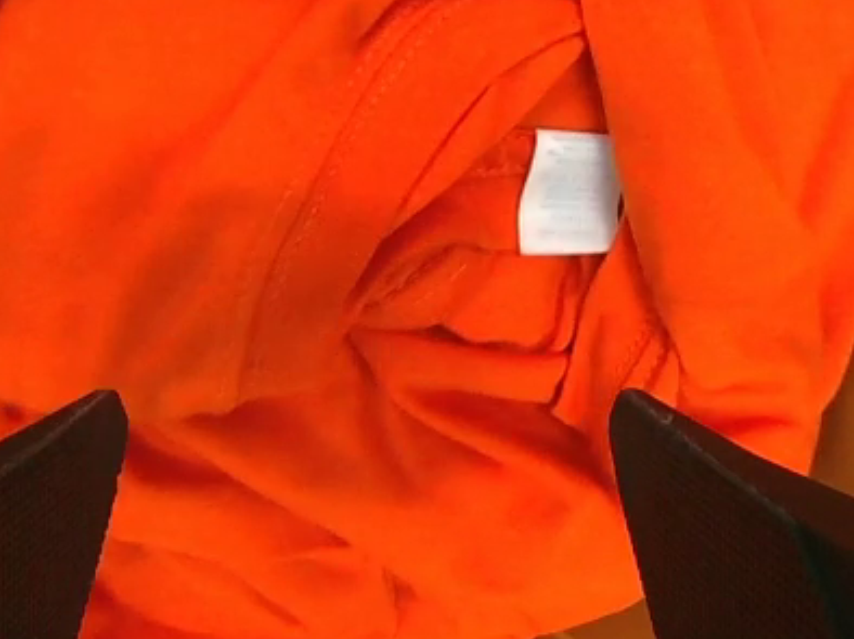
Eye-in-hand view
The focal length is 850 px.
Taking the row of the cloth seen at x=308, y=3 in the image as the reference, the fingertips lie below it.
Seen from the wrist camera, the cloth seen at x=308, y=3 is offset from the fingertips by 1.2 centimetres left.
